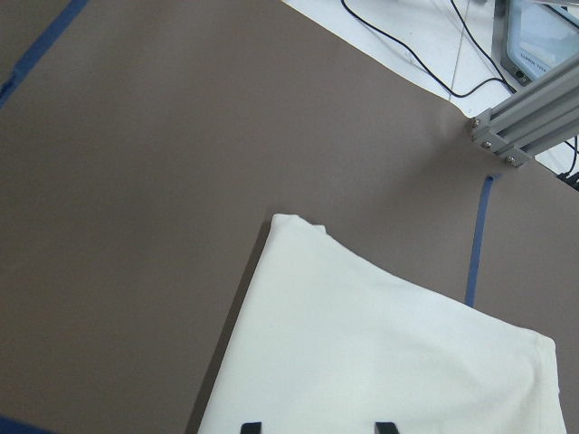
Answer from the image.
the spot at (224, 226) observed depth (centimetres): 31.0
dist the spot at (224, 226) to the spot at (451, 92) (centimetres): 47.3
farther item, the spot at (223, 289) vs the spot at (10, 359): spot at (223, 289)
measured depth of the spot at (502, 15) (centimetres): 75.4
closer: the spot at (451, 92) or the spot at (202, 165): spot at (202, 165)
